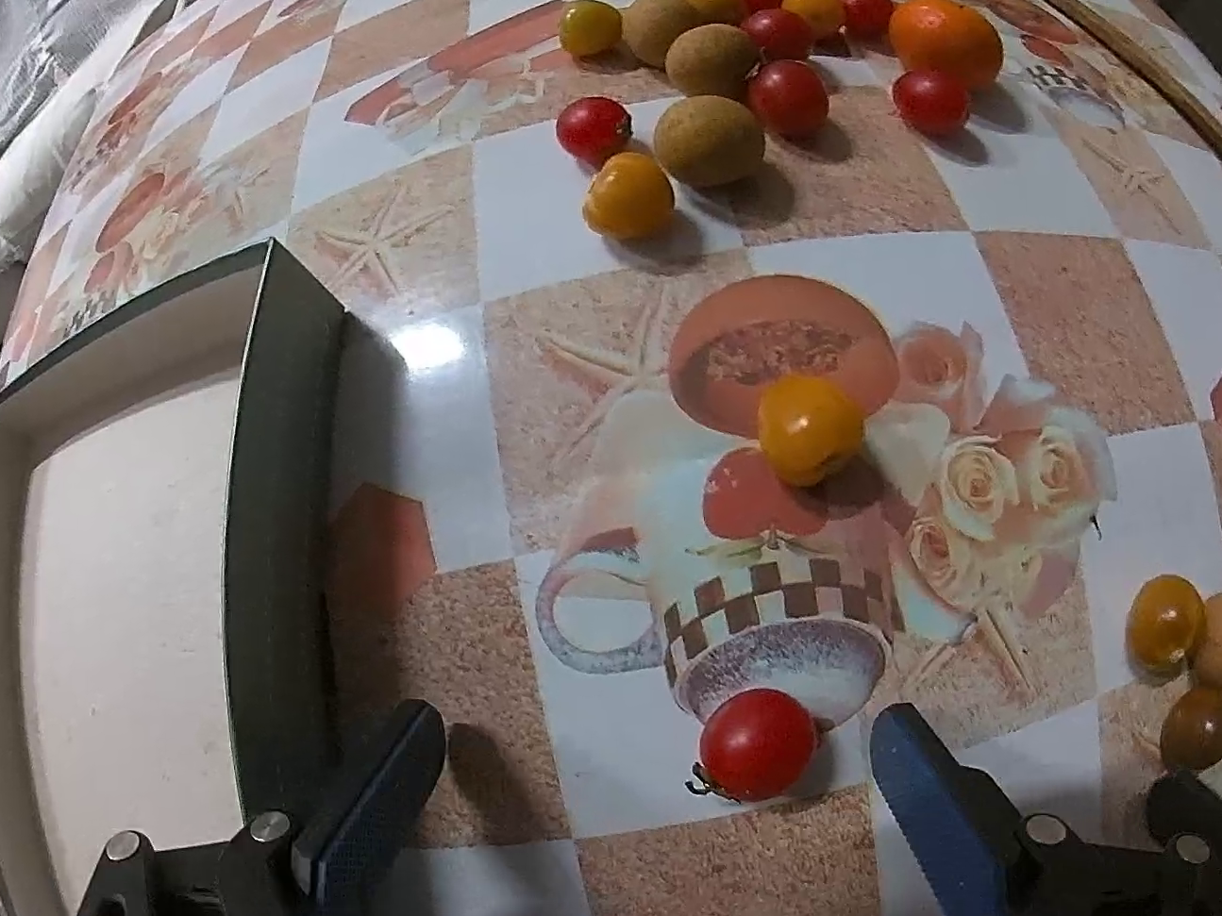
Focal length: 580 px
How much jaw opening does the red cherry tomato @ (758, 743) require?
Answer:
approx. 2.2 centimeters
